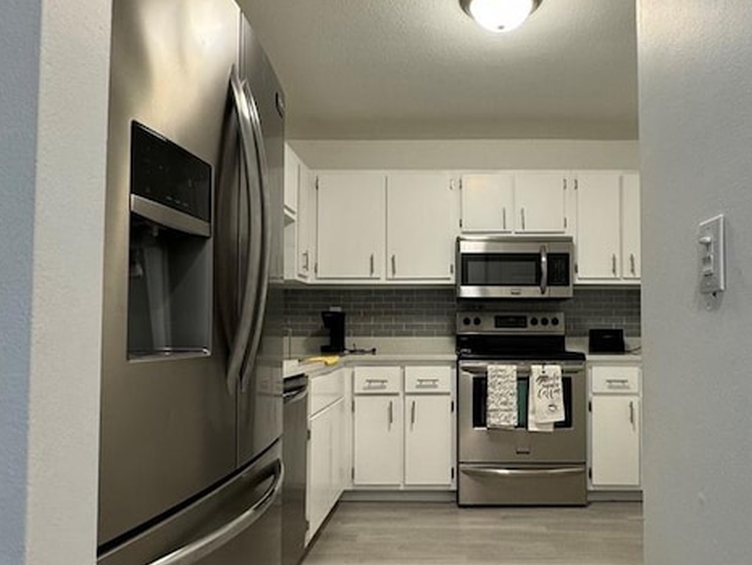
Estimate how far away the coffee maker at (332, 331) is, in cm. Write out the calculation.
Edges: (333, 307), (333, 355)
Real size ≈ 33.5 cm
Apparent size = 355 − 307 = 48 px
Focal length ≈ 610 px
Distance = focal length × real size ÷ apparent size = 610 × 33.5 ÷ 48 = 425.7 cm
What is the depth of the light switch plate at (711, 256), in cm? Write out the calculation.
Edges: (711, 217), (711, 297)
Real size ≈ 12.9 cm
Apparent size = 297 − 217 = 80 px
Distance = focal length × real size ÷ apparent size = 610 × 12.9 ÷ 80 = 98.4 cm
